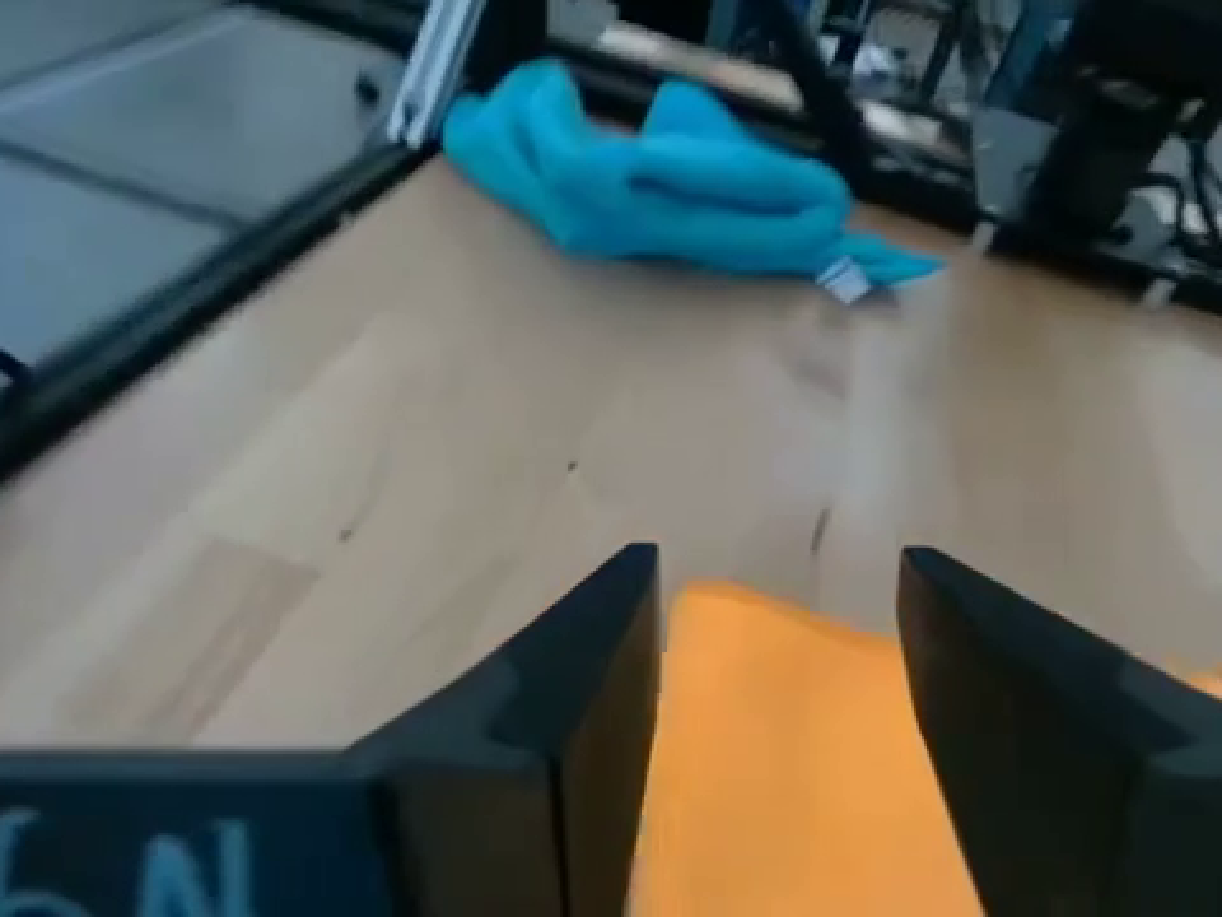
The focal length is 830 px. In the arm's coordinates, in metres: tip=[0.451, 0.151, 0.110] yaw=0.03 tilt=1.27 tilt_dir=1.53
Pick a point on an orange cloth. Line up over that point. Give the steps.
Orange cloth: pixel (790, 739)
Spot straight below the gripper: below the image
Error right in the image ≈ 0.042 m
Error up in the image ≈ 0.056 m
Image right, in the arm's axes = (cos(yaw), sin(yaw)) = (cos(0.03), sin(0.03)) = (1.000, 0.030)
Image up, in the arm's axes = (-sin(yaw), cos(yaw)) = (-0.030, 1.000)
Move = error right * image right + error up * image up = 0.042 * (1.000, 0.030) + 0.056 * (-0.030, 1.000) = (0.040, 0.057) m
Target = tip + move = (0.451, 0.151) + (0.040, 0.057) = (0.491, 0.208) m
Distance to move = sqrt(0.040^2 + 0.057^2) = 0.070 m
Lined up to begin with (within 0.02 m)? 0.070 >= 0.02, so no
